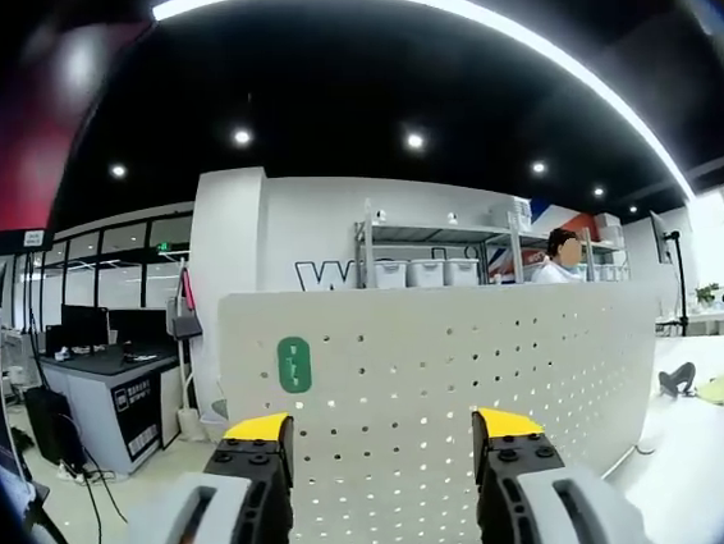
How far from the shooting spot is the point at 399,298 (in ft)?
0.706

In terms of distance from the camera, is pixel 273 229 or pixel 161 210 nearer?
pixel 273 229

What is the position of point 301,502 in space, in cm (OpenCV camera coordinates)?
(-6.0, 20.8, 17.5)

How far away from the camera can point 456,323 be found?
0.721ft

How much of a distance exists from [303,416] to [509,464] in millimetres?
173

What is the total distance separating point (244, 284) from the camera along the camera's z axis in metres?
2.242

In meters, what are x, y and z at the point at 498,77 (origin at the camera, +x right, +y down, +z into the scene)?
(1.168, -1.771, 1.720)

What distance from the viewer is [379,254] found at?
9.127 feet

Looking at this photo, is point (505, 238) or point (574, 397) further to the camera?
point (505, 238)

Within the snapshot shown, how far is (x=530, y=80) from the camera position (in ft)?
5.381

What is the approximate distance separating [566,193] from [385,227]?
3303mm

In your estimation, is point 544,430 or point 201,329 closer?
point 544,430

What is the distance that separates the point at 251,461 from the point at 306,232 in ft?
8.904

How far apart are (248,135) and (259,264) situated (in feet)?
3.897

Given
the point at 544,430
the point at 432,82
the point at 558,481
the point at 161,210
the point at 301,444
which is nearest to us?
the point at 558,481

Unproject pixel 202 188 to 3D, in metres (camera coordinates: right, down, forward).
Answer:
(-1.620, -0.861, 2.314)

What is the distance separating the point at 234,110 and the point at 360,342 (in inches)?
108.19

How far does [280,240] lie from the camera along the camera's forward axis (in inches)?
103.37

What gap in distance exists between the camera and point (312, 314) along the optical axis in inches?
8.02

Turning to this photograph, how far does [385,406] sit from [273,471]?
0.156 meters

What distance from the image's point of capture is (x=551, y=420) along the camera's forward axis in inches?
8.74

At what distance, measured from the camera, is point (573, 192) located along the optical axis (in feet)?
10.470

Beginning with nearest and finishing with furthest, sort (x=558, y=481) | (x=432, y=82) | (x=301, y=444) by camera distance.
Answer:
(x=558, y=481) → (x=301, y=444) → (x=432, y=82)
